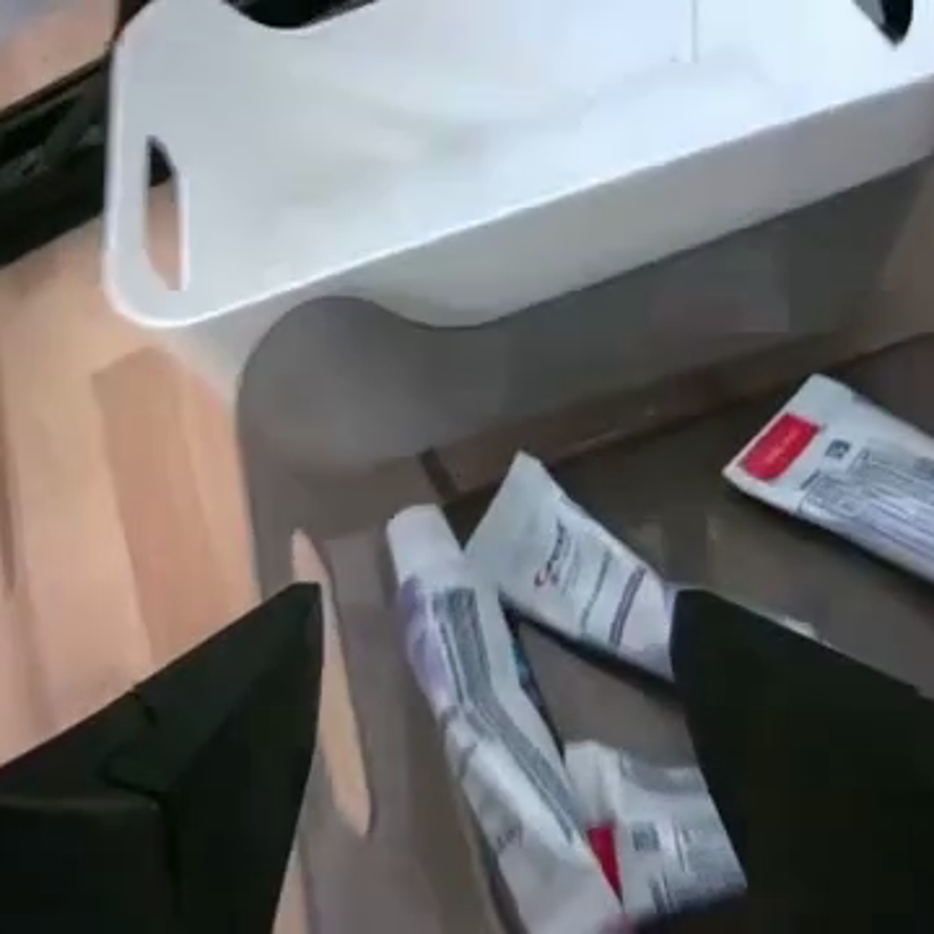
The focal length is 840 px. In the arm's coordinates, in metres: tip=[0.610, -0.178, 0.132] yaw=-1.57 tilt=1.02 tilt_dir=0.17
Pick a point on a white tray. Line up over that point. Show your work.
White tray: pixel (447, 156)
Where the gripper would land: (572, 777)
Error right in the image ≈ -0.021 m
Error up in the image ≈ 0.215 m
Image right, in the arm's axes = (cos(yaw), sin(yaw)) = (cos(-1.57), sin(-1.57)) = (0.001, -1.000)
Image up, in the arm's axes = (-sin(yaw), cos(yaw)) = (1.000, 0.001)
Move = error right · image right + error up · image up = -0.021 · (0.001, -1.000) + 0.215 · (1.000, 0.001) = (0.215, 0.021) m
Goal = tip + move = (0.610, -0.178) + (0.215, 0.021) = (0.825, -0.157) m
Length of the move = √(0.215² + 0.021²) = 0.216 m
Already lined up (within 0.02 m)? 0.216 ≥ 0.02, so no
